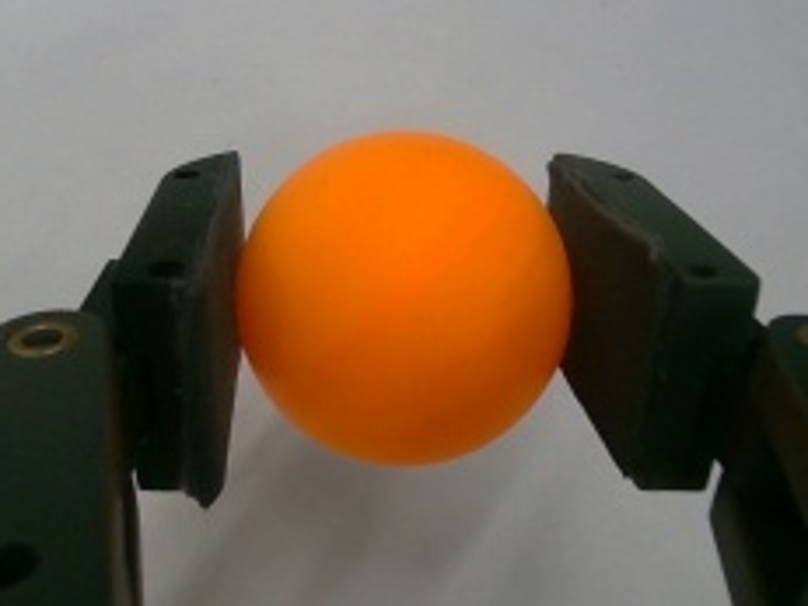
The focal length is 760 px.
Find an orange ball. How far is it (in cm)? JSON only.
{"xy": [404, 285], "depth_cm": 8.7}
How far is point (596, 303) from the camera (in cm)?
9.7
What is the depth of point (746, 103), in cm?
18.3
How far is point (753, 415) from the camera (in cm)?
8.0
